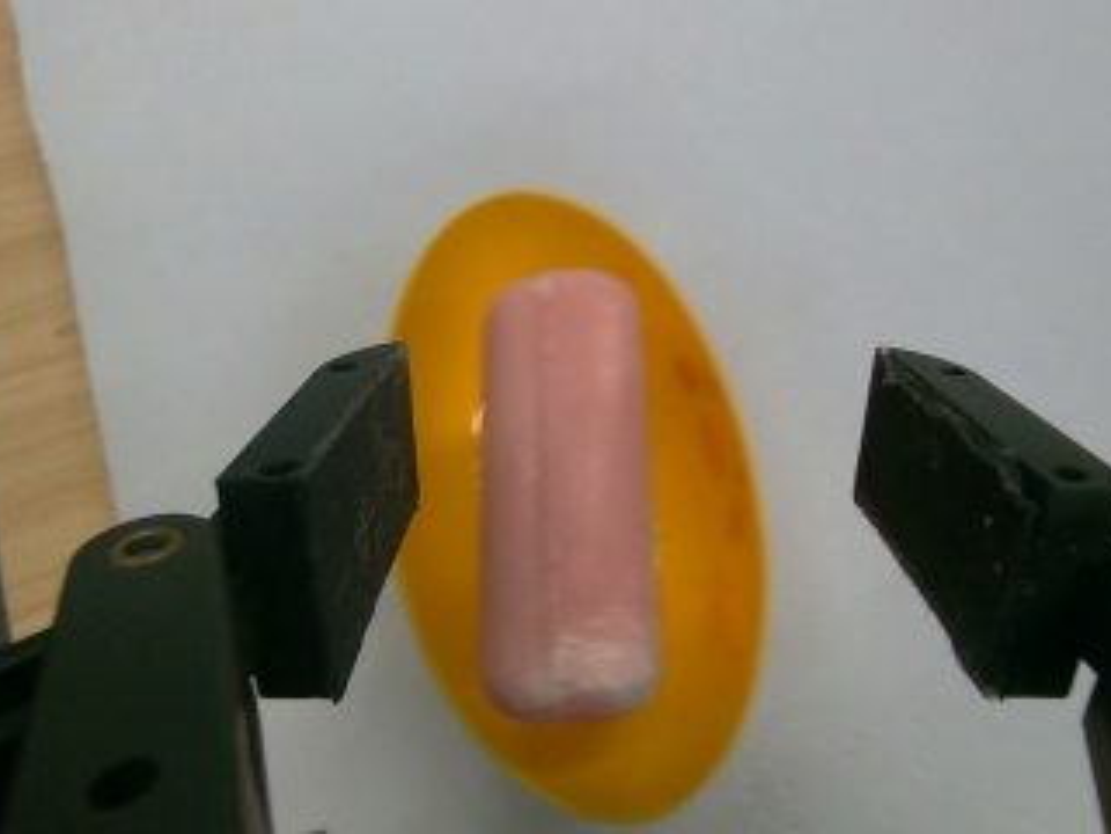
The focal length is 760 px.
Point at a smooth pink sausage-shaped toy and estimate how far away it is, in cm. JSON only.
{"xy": [571, 627], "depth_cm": 11.4}
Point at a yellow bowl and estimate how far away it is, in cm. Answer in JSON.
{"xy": [623, 766], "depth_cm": 13.6}
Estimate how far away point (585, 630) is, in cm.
11.4
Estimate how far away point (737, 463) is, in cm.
15.5
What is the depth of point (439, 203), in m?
0.23
